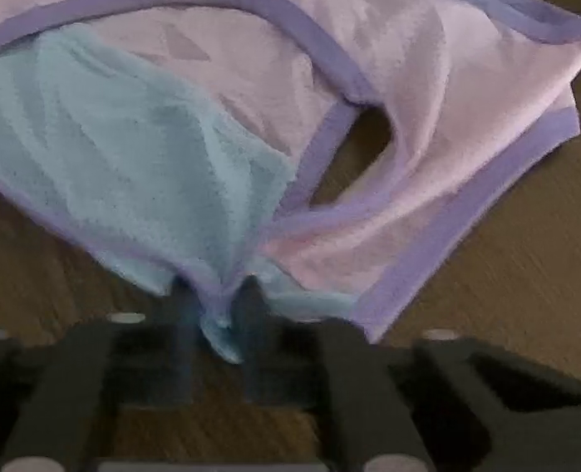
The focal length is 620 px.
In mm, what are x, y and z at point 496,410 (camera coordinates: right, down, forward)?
(25, 21, 71)

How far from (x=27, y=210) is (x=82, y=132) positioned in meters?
0.033

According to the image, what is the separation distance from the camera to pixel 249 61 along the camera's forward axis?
8.48 inches

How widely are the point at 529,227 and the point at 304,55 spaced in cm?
10.3

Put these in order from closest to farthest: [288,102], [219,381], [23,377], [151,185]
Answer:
[23,377]
[219,381]
[151,185]
[288,102]

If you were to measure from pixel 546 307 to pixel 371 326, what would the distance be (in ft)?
0.240

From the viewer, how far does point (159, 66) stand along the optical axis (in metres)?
0.208

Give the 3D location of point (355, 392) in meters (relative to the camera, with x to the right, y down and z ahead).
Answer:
(0.008, 0.020, 0.077)

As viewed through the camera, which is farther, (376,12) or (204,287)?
(376,12)

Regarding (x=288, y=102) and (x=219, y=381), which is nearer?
(x=219, y=381)

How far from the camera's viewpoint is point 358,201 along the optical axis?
191 millimetres

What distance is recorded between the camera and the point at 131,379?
91mm

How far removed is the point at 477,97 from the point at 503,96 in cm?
1.1

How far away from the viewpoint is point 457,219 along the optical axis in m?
0.201

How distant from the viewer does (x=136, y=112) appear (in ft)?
0.651

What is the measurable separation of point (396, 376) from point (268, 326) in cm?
2.6

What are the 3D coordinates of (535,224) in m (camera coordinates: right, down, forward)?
(0.089, -0.002, 0.214)

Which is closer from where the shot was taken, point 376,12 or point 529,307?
point 529,307

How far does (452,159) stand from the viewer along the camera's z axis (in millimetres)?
203

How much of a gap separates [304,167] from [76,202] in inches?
2.85

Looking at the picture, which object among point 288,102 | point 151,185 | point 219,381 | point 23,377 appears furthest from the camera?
point 288,102

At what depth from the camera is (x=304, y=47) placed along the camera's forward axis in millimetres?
219

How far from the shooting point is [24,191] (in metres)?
0.178
